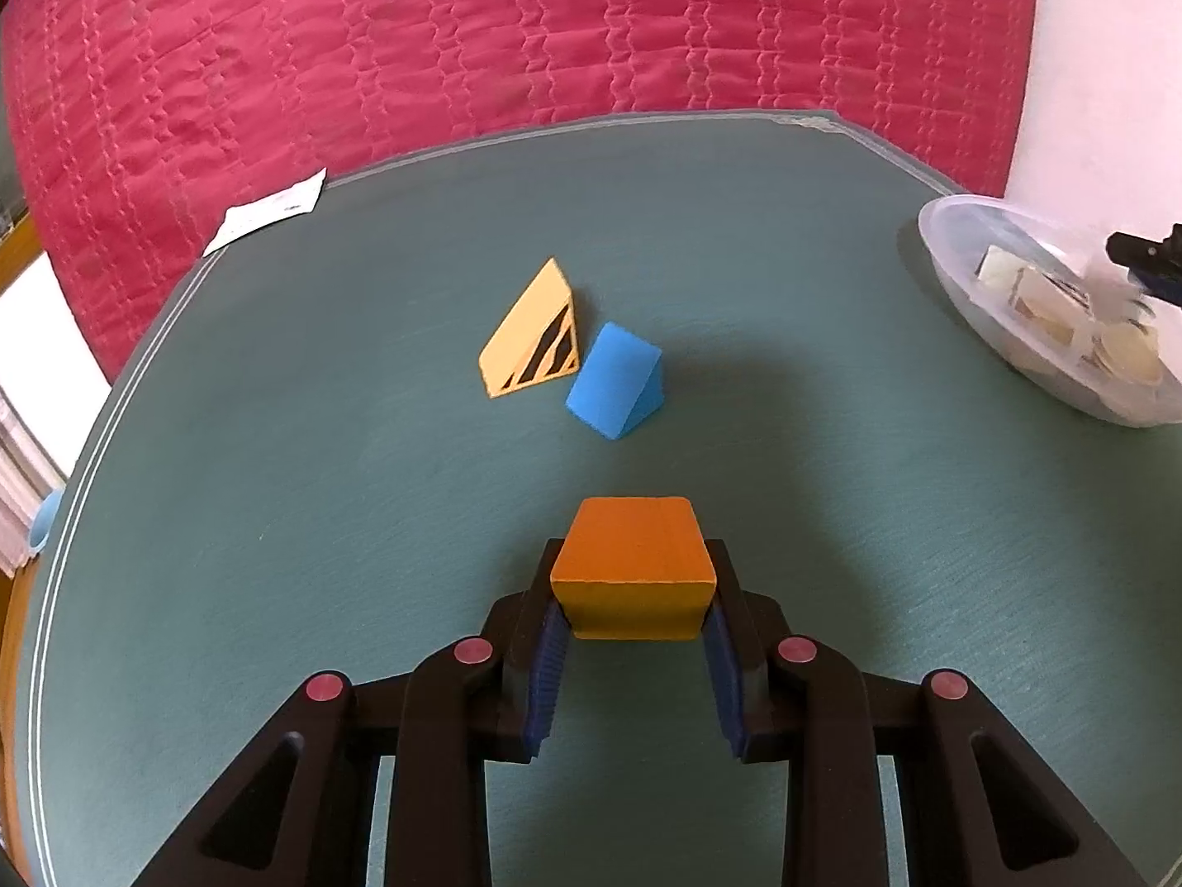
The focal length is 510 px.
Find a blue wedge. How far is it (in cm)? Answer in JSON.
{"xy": [616, 382], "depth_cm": 18.9}
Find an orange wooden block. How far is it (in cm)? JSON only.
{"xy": [632, 555], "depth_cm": 10.3}
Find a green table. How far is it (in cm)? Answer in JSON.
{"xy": [306, 501], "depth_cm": 17.4}
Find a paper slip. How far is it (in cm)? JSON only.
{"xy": [265, 221], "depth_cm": 38.8}
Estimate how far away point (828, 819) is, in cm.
4.4
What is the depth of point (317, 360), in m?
0.235
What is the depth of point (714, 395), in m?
0.207
